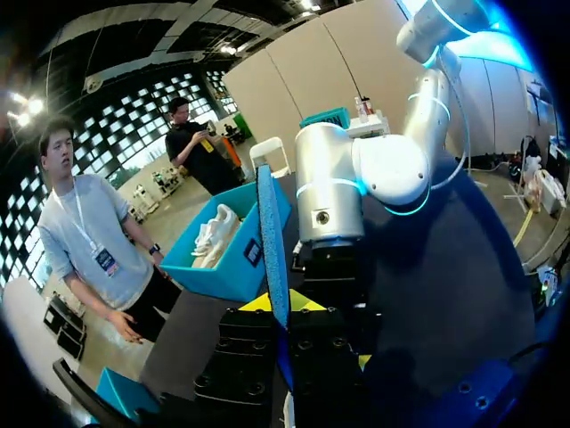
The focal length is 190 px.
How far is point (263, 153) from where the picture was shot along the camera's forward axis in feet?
6.708

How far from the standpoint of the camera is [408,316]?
0.240 meters

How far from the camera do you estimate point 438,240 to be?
307 mm

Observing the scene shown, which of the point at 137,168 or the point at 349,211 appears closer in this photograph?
the point at 349,211

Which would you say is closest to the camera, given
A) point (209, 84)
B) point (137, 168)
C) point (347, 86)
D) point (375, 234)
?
point (375, 234)

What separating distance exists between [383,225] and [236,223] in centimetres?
47.9

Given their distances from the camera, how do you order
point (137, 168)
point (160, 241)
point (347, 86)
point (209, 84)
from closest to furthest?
point (347, 86) → point (160, 241) → point (137, 168) → point (209, 84)

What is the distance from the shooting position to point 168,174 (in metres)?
6.609

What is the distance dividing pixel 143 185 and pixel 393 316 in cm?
803.8

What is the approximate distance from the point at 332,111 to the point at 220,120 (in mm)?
6158

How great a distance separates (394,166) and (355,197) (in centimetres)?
7.0

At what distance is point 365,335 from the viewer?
0.255m

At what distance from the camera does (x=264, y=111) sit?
6.774 ft

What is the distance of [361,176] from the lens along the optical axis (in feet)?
0.793

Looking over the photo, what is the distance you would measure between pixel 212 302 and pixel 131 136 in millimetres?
7830

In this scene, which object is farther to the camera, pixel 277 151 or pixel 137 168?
pixel 137 168

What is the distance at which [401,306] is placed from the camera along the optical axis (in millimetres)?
261

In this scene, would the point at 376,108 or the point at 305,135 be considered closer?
the point at 305,135

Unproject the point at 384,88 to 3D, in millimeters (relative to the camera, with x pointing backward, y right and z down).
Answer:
(-1256, 939, -1205)

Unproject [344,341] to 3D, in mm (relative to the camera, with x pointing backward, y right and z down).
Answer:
(-67, 27, 54)

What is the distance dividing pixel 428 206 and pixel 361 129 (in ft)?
3.757

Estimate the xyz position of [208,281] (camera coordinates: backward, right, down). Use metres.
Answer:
(-0.400, -0.174, 0.147)

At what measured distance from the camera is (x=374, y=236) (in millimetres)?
411
